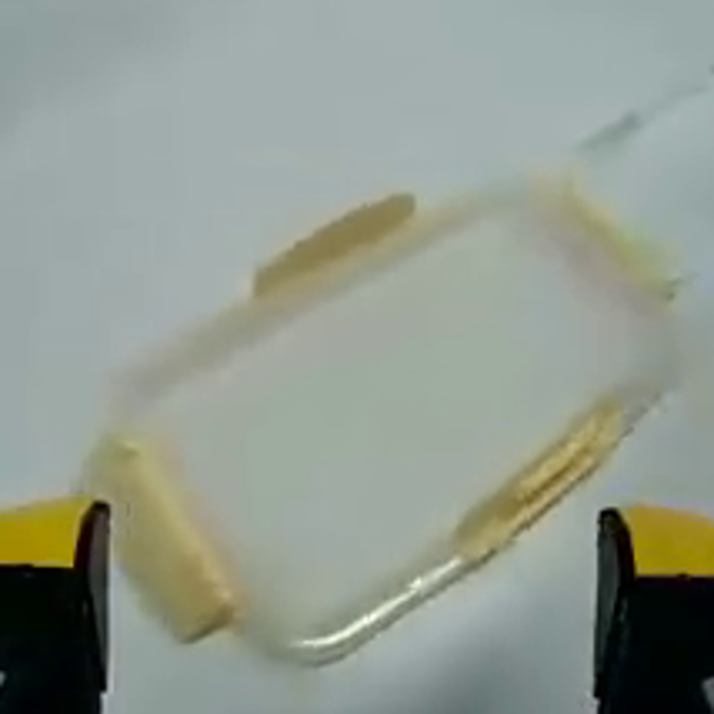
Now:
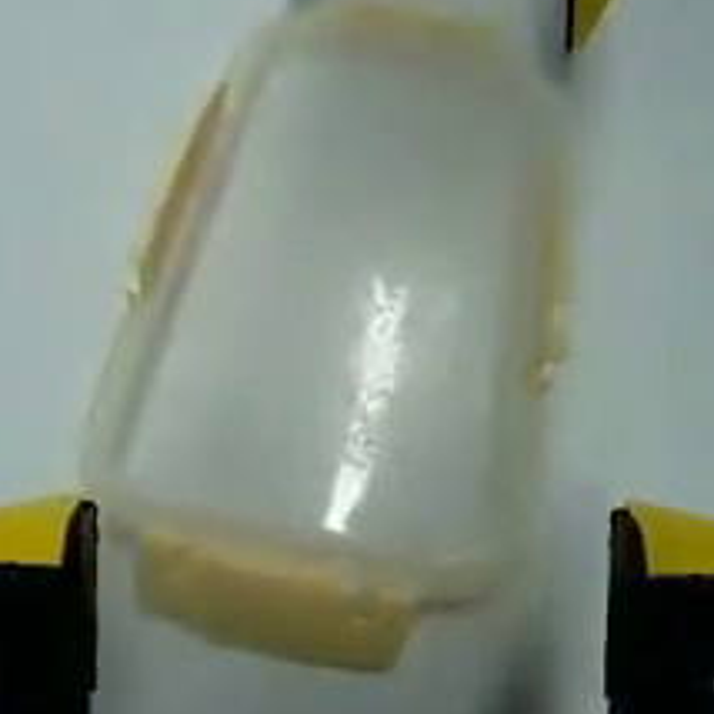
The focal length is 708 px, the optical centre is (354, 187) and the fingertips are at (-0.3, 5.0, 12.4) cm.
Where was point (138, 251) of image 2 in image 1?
[261, 264]
